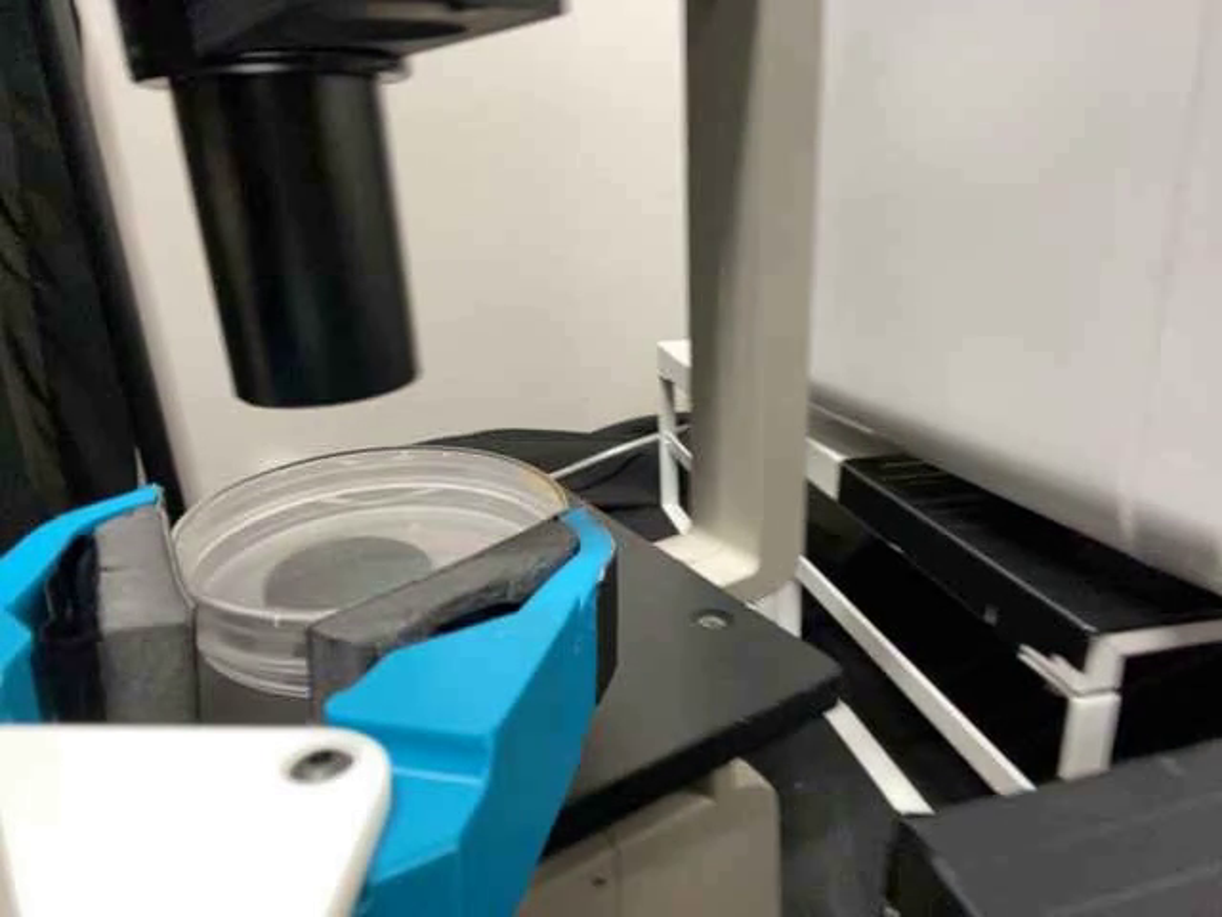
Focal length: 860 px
For my lab report, what is the width of the black cylinder? -> 1.6 inches
How far from the camera would you say the black cylinder is? -> 7.1 inches
Check the length of the black cylinder. -> 2.8 inches
